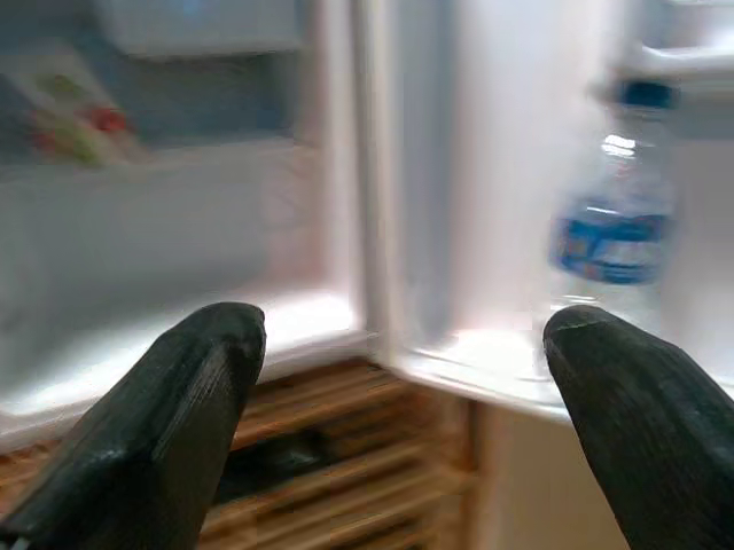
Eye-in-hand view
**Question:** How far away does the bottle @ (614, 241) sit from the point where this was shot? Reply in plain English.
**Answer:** The bottle @ (614, 241) has a depth from the camera of 26.8 cm.

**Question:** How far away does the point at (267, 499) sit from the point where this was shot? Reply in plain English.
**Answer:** The point at (267, 499) has a depth from the camera of 54.2 cm.

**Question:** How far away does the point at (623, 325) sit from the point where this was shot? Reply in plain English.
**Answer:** The point at (623, 325) has a depth from the camera of 8.3 cm.

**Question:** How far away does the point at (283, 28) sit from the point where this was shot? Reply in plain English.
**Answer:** The point at (283, 28) has a depth from the camera of 42.8 cm.

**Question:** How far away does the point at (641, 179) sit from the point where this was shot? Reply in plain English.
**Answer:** The point at (641, 179) has a depth from the camera of 26.0 cm.

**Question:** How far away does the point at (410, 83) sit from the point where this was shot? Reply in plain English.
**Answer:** The point at (410, 83) has a depth from the camera of 29.6 cm.

